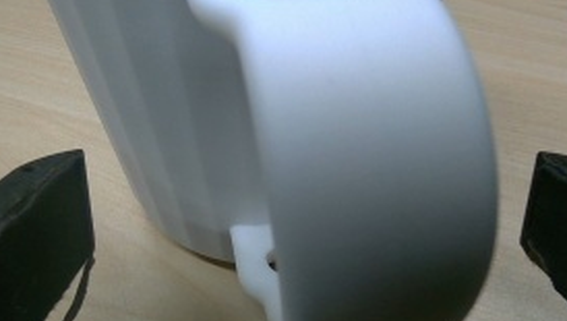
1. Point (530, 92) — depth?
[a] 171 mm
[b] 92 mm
[a]
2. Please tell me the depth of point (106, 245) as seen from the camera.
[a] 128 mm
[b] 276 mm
[a]
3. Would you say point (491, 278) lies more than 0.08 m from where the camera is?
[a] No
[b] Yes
[b]
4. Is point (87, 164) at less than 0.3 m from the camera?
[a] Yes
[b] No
[a]
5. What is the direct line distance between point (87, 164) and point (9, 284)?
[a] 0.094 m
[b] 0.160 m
[a]
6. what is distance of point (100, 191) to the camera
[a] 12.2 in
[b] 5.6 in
[b]
